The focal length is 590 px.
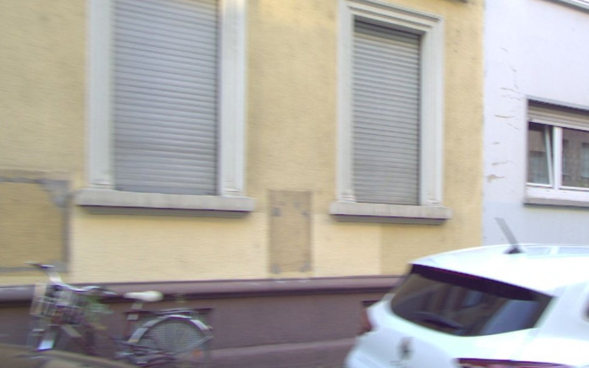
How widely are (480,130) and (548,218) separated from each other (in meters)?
1.63

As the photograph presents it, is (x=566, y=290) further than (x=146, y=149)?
No

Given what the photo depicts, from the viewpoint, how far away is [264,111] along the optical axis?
6102 millimetres

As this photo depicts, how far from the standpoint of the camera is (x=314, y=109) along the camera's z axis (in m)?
6.36

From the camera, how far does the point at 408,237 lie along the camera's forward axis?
674cm

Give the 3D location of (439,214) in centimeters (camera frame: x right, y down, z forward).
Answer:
(173, 35, 686)

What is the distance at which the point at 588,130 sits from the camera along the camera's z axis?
869 centimetres

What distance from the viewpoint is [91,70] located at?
17.9ft

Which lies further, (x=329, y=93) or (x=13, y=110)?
(x=329, y=93)

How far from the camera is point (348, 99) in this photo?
6688 mm

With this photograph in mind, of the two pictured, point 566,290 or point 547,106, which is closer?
point 566,290

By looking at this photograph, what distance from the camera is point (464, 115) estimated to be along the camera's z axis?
722 cm

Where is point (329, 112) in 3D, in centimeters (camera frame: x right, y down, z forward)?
(39, -73, 640)

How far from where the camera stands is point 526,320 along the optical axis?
2691mm

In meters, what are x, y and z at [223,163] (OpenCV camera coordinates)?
(-0.68, -0.19, 5.91)

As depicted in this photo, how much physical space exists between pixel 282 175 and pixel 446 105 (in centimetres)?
235

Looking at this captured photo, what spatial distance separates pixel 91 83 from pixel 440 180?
12.9 feet

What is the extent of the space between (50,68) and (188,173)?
1.45m

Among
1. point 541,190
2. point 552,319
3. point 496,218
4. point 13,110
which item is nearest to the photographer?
point 552,319

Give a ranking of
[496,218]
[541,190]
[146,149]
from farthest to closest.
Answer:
[541,190]
[496,218]
[146,149]

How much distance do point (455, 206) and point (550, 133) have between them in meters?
2.14

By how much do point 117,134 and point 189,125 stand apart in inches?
27.1

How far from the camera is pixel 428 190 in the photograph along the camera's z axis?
6887mm
